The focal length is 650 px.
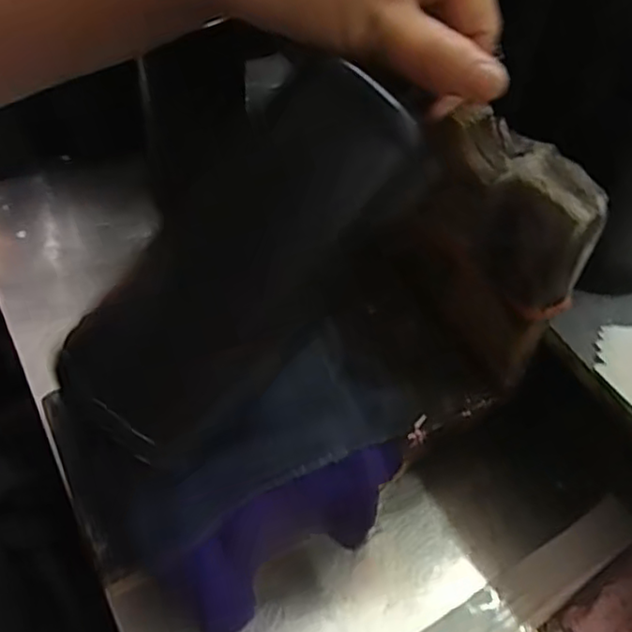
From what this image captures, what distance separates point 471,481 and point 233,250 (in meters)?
0.227

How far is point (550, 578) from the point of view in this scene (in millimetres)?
374

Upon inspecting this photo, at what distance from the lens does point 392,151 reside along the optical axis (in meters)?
0.259

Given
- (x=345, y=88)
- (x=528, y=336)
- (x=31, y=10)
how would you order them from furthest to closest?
(x=528, y=336)
(x=31, y=10)
(x=345, y=88)

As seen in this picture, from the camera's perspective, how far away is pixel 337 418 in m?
0.319

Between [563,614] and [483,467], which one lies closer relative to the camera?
[563,614]

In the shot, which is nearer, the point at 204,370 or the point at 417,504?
the point at 204,370

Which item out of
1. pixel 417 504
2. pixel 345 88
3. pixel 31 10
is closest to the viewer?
pixel 345 88

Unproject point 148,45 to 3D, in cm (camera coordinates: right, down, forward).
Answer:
(-7.5, -12.1, 29.3)

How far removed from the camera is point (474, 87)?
25.7 centimetres

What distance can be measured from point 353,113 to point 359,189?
1.18 inches

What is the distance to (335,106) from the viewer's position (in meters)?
0.262

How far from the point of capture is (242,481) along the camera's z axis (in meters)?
0.291

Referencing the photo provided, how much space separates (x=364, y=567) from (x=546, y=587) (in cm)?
10.3

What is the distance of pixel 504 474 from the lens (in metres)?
0.415

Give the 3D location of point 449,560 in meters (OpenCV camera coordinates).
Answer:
(0.078, 0.142, 0.381)

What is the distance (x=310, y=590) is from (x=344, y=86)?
268 mm

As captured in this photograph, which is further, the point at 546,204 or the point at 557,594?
the point at 557,594

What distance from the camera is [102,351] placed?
276mm

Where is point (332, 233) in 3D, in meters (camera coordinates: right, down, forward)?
(0.007, -0.035, 0.275)

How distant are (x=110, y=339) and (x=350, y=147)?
12.8cm

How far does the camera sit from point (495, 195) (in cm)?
29.2

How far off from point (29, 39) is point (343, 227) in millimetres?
169
